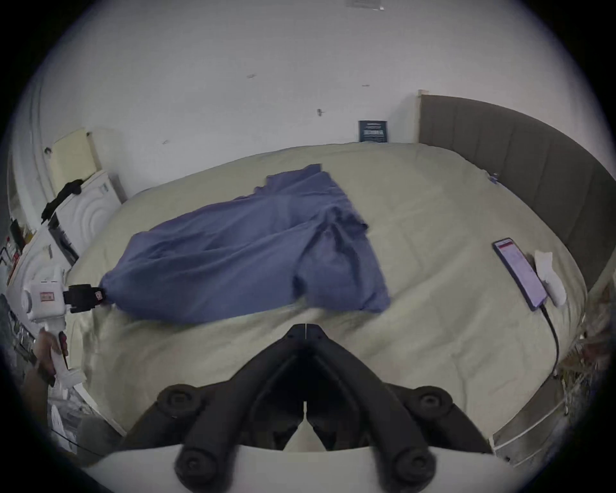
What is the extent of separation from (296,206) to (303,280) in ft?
0.550

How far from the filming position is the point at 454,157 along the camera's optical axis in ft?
1.690

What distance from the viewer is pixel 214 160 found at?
0.951m

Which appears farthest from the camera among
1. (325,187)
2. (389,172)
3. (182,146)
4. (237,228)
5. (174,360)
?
(182,146)

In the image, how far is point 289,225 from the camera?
315 mm

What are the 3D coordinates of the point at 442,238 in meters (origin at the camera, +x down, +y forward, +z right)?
(-0.015, 0.269, 0.241)

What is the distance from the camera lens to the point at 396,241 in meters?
0.281

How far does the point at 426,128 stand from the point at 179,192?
4.170 ft

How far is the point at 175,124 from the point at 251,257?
1166 mm

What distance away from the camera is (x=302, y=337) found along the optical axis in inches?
3.62

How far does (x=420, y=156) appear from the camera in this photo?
0.581 meters

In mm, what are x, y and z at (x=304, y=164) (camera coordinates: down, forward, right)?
(-299, 620, -11)

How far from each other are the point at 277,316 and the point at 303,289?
0.049m

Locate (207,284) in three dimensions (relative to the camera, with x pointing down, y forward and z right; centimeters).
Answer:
(5.4, 23.1, -14.3)

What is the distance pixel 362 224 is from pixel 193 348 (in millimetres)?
323

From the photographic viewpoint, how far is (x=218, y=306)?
21.7 centimetres

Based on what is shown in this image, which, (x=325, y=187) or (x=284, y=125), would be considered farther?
(x=284, y=125)

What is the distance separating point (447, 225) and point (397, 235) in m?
0.121

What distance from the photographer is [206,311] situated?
21.1 centimetres

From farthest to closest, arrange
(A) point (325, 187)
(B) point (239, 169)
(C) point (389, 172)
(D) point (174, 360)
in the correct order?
(B) point (239, 169) > (C) point (389, 172) > (A) point (325, 187) > (D) point (174, 360)

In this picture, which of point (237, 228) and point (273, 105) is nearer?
point (237, 228)

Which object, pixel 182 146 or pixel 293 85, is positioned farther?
pixel 182 146

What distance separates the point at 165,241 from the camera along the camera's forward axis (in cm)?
29.5
